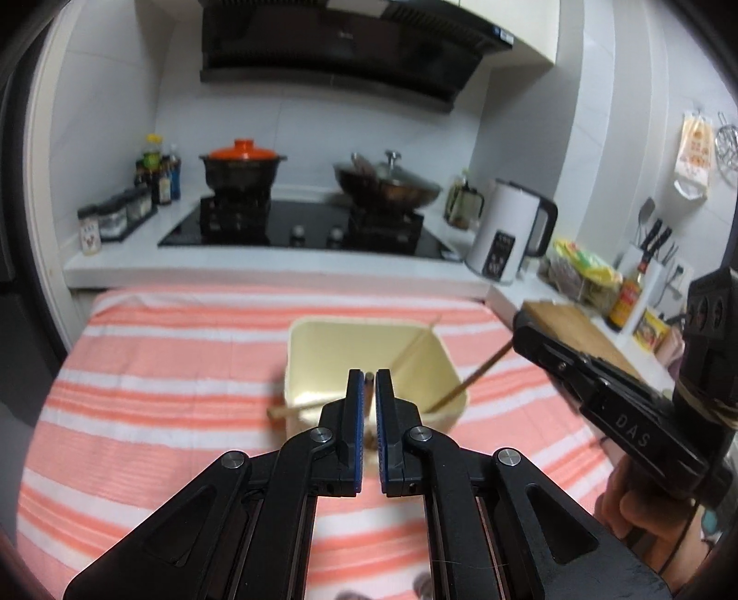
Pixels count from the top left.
Between the white kettle located at 508,231 and the lighter chopstick located at 415,342, the more distant from the lens is the white kettle.
When the cream rectangular bin located at 323,351 and the orange-lidded pot located at 242,166 are compared by distance to the camera, the closer is the cream rectangular bin.
The straight-line distance between the wok located at 388,185 and the white kettle located at 508,231 is 30.7 cm.
From where the picture was taken, the wooden board located at 577,328 is about 50.5 cm away.
Measured from the camera, the wok located at 388,185 is 64.6 cm away.
Measured from the camera, the farther of the point at 528,453 and the point at 481,403 is the point at 481,403.
In the depth comparison of the pink striped cloth located at 162,369 and the point at 199,239, the closer one is the pink striped cloth located at 162,369.
